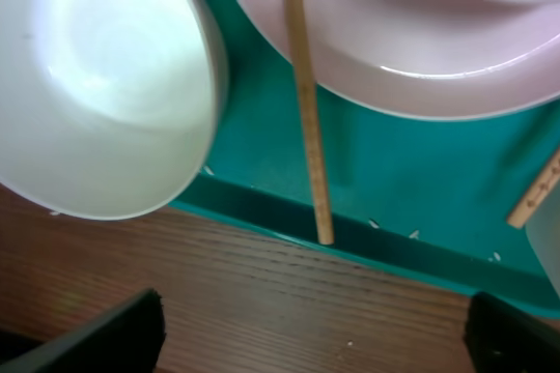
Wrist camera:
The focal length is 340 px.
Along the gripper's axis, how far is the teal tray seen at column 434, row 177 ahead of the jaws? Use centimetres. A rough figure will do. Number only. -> 8
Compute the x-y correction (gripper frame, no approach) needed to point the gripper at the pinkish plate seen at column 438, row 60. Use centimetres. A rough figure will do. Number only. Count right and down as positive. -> [5, -6]
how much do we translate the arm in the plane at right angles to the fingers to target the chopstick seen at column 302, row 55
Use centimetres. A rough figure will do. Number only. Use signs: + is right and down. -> [0, -6]
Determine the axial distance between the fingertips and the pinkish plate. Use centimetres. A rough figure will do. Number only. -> 8
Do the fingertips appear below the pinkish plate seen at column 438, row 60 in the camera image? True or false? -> true
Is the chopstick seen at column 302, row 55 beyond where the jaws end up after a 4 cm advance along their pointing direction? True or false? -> true
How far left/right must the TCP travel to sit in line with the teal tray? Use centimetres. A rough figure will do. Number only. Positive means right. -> 6
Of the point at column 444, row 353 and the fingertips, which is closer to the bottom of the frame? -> the point at column 444, row 353
